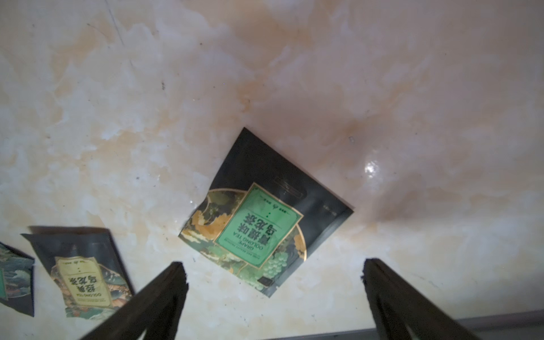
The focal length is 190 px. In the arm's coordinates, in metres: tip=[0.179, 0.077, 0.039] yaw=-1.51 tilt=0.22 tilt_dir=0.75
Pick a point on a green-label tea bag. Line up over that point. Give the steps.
Green-label tea bag: pixel (259, 223)
Where the gripper would land: (280, 233)
Error right in the image ~ -0.015 m
Error up in the image ~ 0.005 m
Image right, in the arm's axes = (cos(yaw), sin(yaw)) = (cos(-1.51), sin(-1.51)) = (0.061, -0.998)
Image up, in the arm's axes = (-sin(yaw), cos(yaw)) = (0.998, 0.061)
Move = error right * image right + error up * image up = -0.015 * (0.061, -0.998) + 0.005 * (0.998, 0.061) = (0.004, 0.015) m
New position = tip + move = (0.179, 0.077) + (0.004, 0.015) = (0.183, 0.092) m
Distance to move = sqrt(0.004**2 + 0.015**2) = 0.016 m
Lined up before the move (within 0.02 m)? 0.016 < 0.02, so yes
